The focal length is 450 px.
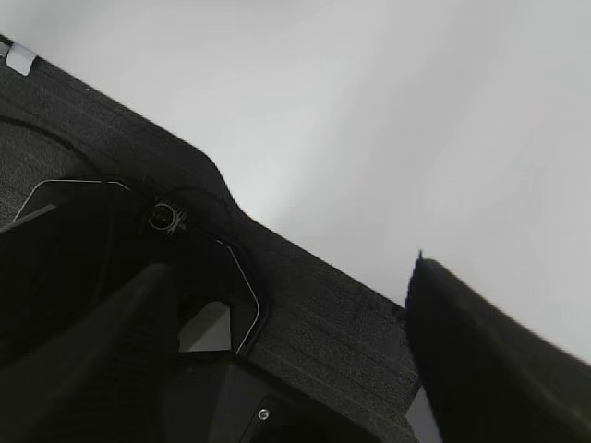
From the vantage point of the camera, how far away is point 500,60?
1.068 feet

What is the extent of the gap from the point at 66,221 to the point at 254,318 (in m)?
0.400

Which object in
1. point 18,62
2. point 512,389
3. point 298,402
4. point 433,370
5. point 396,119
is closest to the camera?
point 512,389

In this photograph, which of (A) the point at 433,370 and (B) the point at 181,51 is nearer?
(A) the point at 433,370

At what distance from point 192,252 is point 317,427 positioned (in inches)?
27.29

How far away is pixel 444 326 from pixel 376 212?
0.230m

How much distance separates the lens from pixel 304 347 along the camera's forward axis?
0.989 metres

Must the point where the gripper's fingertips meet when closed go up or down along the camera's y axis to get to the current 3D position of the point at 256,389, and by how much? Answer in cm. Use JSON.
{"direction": "down", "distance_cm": 9.3}

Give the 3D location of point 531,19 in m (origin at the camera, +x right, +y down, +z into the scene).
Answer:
(0.167, -0.132, 0.326)

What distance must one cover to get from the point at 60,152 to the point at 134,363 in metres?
1.030

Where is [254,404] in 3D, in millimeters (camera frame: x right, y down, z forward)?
(-27, 127, 288)

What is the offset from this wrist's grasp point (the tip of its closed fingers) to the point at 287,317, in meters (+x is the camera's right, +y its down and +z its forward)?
(-0.020, 0.220, 0.868)

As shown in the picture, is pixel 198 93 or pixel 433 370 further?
pixel 198 93

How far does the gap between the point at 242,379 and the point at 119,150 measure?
0.818m

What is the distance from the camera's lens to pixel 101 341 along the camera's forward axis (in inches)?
3.22

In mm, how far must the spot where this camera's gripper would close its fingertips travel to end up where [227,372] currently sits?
197

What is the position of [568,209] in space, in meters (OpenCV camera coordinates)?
(0.189, 0.004, 0.320)

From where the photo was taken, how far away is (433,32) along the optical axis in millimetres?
328

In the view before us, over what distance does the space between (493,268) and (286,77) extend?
20.0 cm

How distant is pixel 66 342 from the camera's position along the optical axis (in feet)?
0.270

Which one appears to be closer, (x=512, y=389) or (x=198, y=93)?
(x=512, y=389)

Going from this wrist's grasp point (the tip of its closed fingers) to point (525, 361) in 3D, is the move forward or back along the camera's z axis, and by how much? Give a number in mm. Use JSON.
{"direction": "back", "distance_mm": 47}

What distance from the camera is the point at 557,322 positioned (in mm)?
317

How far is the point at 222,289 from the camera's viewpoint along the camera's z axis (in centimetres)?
93.4

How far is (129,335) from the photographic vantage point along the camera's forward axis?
9.0cm

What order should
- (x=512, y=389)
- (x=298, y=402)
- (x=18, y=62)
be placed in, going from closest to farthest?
(x=512, y=389), (x=298, y=402), (x=18, y=62)

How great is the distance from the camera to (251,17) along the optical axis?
1.091 feet
